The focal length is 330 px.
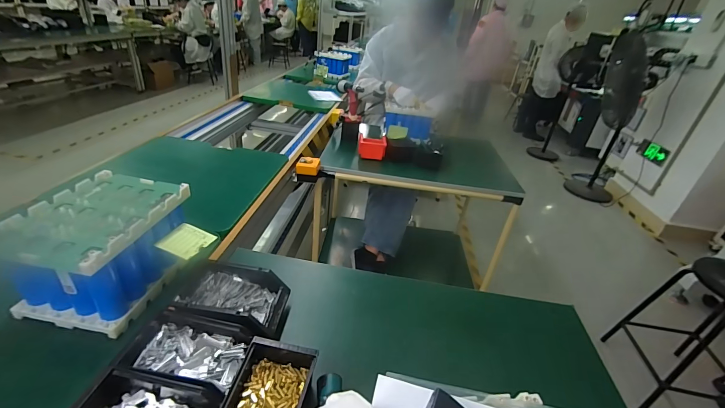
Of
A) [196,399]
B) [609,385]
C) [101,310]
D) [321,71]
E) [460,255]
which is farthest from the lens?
[321,71]

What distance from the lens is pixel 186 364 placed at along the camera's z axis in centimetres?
50.7

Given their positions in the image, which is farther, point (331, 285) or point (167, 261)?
point (331, 285)

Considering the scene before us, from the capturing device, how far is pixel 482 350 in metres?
0.629

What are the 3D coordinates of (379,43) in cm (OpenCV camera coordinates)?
(8.6, -82.0, 170.1)

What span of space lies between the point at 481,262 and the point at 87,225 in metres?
1.786

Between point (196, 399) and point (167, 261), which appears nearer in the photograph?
point (196, 399)

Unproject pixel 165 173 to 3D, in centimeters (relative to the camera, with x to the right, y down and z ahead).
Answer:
(-71.7, -11.3, 121.3)

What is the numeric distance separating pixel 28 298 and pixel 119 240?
0.644ft

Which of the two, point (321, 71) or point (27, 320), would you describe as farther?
point (321, 71)

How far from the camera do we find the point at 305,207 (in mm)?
1494

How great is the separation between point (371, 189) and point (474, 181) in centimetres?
56.1

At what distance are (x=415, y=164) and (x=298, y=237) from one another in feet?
1.918

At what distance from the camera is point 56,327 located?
53.3cm

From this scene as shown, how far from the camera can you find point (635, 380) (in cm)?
143.8

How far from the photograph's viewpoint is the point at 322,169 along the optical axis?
4.029 feet

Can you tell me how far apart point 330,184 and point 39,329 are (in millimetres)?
1477

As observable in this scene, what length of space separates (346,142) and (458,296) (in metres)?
0.975

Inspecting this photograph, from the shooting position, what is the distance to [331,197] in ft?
6.415

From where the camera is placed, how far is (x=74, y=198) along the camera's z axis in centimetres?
57.9

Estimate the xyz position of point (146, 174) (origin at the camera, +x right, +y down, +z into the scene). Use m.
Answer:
(-0.752, -0.104, 1.160)

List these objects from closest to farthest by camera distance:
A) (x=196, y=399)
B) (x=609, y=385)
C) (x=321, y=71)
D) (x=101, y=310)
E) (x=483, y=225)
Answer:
(x=196, y=399) < (x=101, y=310) < (x=609, y=385) < (x=483, y=225) < (x=321, y=71)

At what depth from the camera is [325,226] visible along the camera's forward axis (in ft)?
6.566
